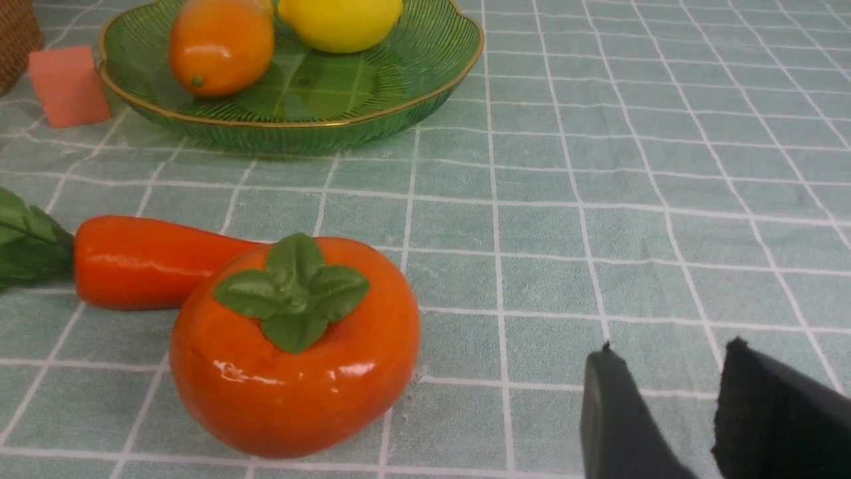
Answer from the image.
Would carrying the yellow lemon to the persimmon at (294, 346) move it farther from the camera or closer to the camera?
=> closer
Centring the basket at (22, 37) horizontally in the frame: does it need to travel right or left?
=> right
Is the width of the persimmon shorter than 4 centimetres? Answer yes or no.
=> no
Is the basket at (22, 37) sitting left or right of the plate at (329, 102) in the photo?
=> left
Is the plate at (329, 102) farther from the camera or closer to it than the persimmon?
=> farther
Which way, right or left, should the persimmon be shifted to be centred horizontally in the image?
=> right
In the photo, is the basket at (22, 37) further right or further left than the yellow lemon?
=> left
Which way, up or down in the image, would the yellow lemon have to slide to end up at the plate at (329, 102)?
=> down
